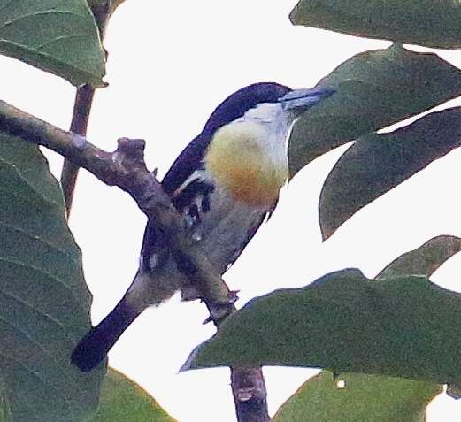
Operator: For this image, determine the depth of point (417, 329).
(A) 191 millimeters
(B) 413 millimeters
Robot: (B)
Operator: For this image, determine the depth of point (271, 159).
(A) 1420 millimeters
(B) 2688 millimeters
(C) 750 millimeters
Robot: (C)
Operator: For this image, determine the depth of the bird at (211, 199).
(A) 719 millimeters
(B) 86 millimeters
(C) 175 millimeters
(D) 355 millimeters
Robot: (A)
